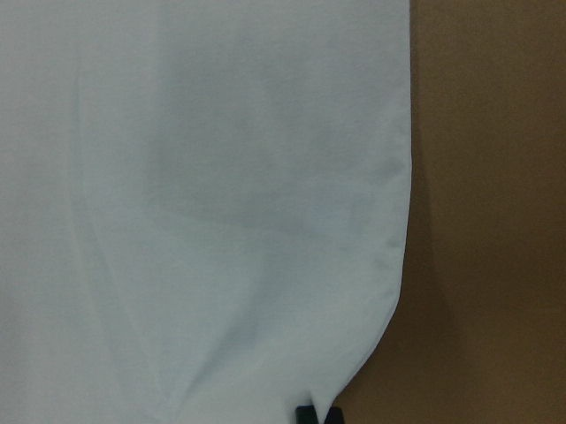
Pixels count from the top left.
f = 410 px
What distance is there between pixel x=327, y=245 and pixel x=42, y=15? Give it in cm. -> 22.5
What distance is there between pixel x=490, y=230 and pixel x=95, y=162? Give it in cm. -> 22.1
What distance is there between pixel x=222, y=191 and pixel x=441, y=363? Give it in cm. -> 14.5
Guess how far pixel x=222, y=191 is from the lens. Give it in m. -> 0.227
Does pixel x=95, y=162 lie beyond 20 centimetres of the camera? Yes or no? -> yes
